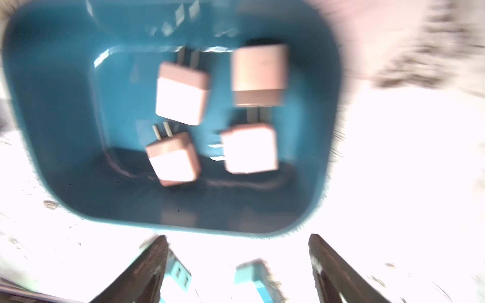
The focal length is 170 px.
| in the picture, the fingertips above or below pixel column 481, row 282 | above |
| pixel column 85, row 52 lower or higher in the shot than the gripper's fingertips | higher |
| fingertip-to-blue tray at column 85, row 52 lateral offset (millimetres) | left by 151 |
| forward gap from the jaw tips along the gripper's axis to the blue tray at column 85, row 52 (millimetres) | 122 |
